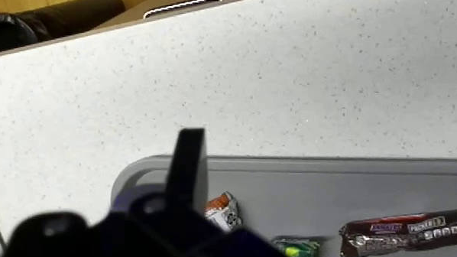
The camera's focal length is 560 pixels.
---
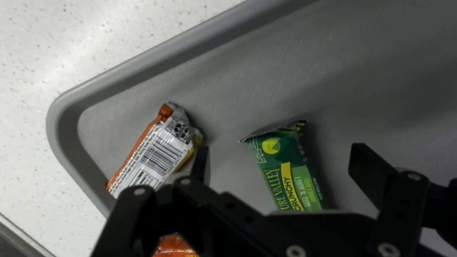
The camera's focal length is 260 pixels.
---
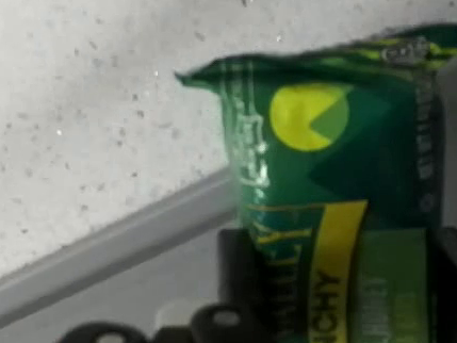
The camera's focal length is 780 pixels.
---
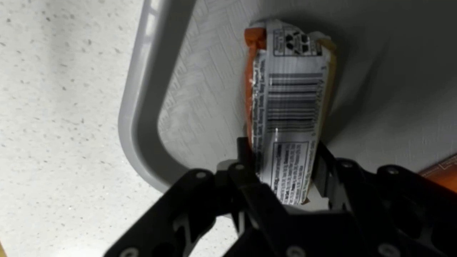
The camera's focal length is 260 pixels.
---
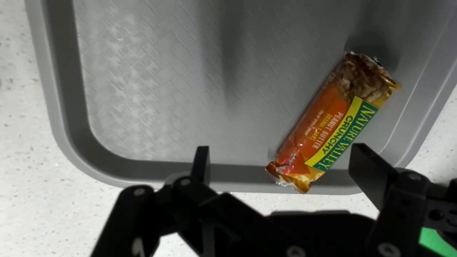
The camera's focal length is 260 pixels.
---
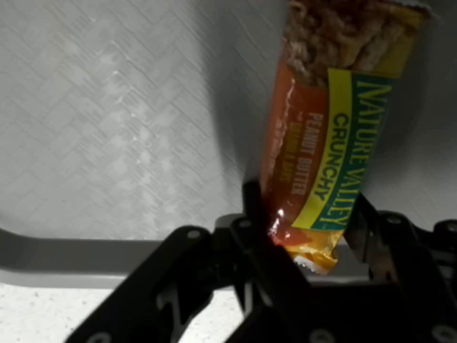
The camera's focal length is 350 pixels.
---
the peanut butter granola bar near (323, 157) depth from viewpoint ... 125 millimeters
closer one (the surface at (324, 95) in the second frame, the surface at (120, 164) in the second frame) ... the surface at (324, 95) in the second frame
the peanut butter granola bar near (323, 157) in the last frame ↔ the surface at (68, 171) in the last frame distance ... 116 millimeters
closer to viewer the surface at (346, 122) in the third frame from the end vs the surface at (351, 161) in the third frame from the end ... the surface at (351, 161) in the third frame from the end
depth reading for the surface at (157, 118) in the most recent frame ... 151 millimeters
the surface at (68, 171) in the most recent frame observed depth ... 164 millimeters
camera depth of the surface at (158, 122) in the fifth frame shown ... 214 millimeters
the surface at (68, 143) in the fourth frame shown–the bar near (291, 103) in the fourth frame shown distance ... 166 millimeters
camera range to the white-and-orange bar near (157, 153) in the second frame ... 216 millimeters
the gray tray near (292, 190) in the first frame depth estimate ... 593 millimeters
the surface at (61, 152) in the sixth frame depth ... 160 millimeters
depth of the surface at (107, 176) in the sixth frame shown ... 166 millimeters
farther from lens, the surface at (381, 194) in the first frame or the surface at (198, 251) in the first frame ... the surface at (381, 194) in the first frame
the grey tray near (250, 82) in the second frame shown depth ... 206 millimeters
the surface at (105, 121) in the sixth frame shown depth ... 152 millimeters
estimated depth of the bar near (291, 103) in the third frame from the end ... 125 millimeters
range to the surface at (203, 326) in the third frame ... 124 millimeters
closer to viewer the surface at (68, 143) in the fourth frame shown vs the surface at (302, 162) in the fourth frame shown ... the surface at (302, 162) in the fourth frame shown
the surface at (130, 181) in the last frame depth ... 167 millimeters
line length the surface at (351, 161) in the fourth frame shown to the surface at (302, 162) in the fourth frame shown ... 25 millimeters
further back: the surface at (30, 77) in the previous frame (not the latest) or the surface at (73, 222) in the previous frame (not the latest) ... the surface at (73, 222) in the previous frame (not the latest)
